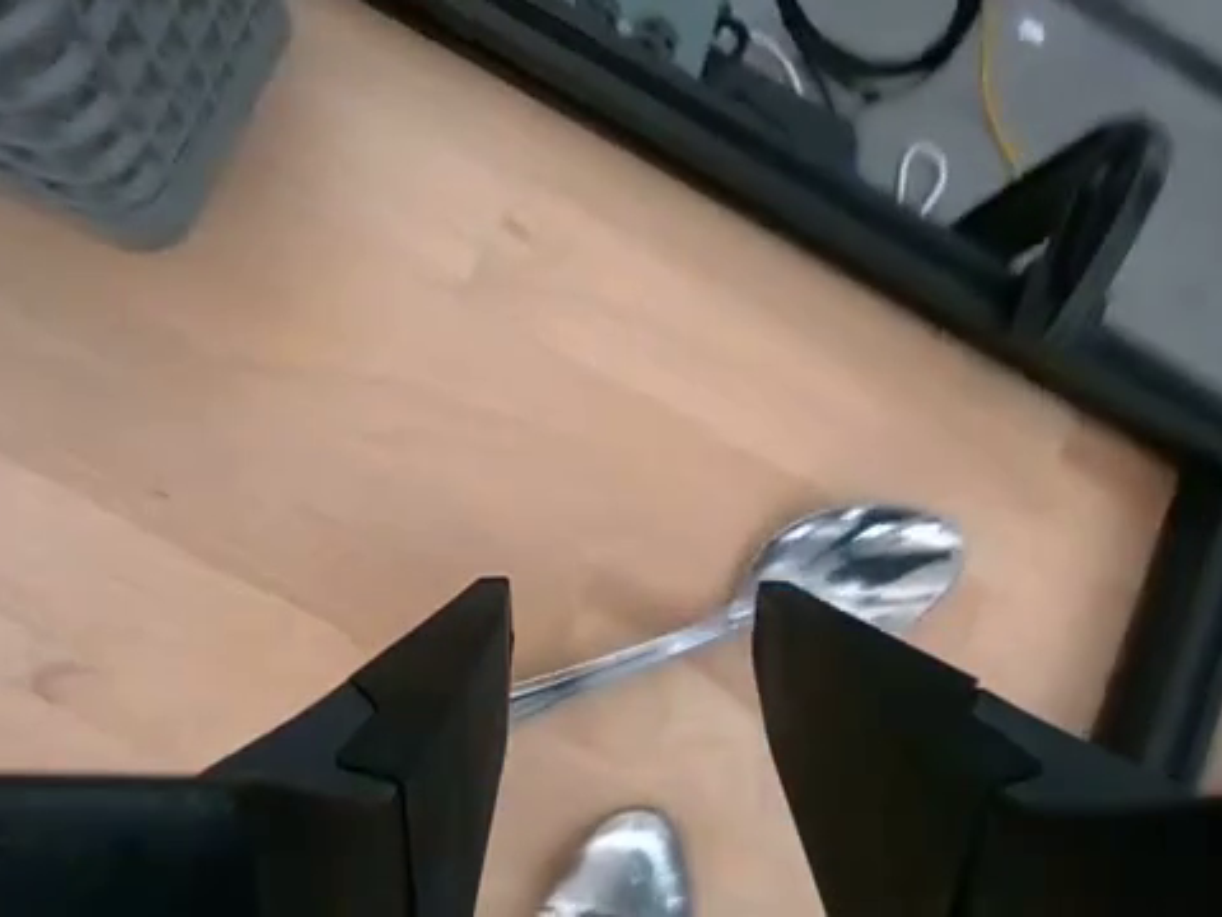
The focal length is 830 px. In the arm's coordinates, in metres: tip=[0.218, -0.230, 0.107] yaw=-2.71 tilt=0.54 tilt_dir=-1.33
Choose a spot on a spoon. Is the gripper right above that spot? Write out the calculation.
Spoon: pixel (869, 556)
Where the gripper would land: (551, 600)
Error right in the picture ≈ 0.089 m
Error up in the picture ≈ 0.012 m
Picture right, in the arm's axes = (cos(yaw), sin(yaw)) = (cos(-2.71), sin(-2.71)) = (-0.908, -0.418)
Picture up, in the arm's axes = (-sin(yaw), cos(yaw)) = (0.418, -0.908)
Move = error right × picture right + error up × picture up = 0.089 × (-0.908, -0.418) + 0.012 × (0.418, -0.908) = (-0.076, -0.048) m
Target = tip + move = (0.218, -0.230) + (-0.076, -0.048) = (0.142, -0.278) m
Distance to move = √((-0.076)² + (-0.048)²) = 0.090 m
Lined up (within 0.02 m)? 0.090 ≥ 0.02, so no
